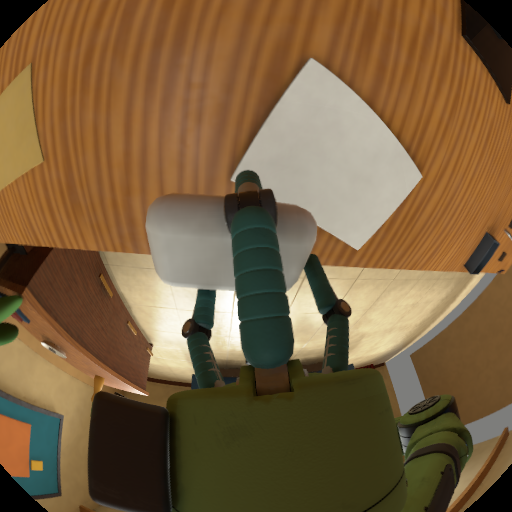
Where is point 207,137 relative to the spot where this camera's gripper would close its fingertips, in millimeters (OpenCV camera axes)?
(-66, -154, 95)

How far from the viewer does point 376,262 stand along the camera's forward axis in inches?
16.51

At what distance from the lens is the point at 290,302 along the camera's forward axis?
198.4 centimetres

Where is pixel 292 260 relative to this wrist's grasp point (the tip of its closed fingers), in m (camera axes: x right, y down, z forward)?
(0.020, 0.007, -0.022)

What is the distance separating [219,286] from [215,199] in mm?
54

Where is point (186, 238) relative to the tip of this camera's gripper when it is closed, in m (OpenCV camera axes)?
(-0.035, -0.004, -0.038)

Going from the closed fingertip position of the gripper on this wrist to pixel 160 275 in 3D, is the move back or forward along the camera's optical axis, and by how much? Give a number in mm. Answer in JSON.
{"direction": "back", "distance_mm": 19}

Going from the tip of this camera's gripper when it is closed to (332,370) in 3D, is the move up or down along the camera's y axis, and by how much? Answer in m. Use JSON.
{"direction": "down", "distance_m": 0.060}

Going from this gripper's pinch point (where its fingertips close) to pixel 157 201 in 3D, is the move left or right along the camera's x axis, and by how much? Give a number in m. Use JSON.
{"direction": "left", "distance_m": 0.052}

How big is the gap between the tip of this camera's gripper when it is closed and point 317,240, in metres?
0.257

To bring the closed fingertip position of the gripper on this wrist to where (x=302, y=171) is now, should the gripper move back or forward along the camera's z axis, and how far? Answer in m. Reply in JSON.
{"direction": "forward", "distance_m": 0.130}

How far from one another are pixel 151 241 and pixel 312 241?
0.291 ft

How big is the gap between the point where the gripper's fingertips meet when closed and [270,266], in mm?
83

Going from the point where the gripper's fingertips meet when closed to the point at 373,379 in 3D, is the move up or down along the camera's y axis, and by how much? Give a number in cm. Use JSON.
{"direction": "down", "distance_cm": 3.8}

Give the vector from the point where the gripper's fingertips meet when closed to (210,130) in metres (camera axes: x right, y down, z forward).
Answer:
(-0.061, -0.161, 0.089)

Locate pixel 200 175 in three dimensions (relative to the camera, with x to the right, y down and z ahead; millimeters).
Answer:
(-80, -116, 264)

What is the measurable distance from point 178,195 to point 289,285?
8.6 centimetres

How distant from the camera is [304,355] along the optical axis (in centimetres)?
322.9

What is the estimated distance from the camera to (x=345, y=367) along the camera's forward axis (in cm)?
8.0

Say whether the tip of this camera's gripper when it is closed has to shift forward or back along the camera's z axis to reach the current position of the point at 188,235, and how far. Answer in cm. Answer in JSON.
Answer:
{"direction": "back", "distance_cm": 3.9}
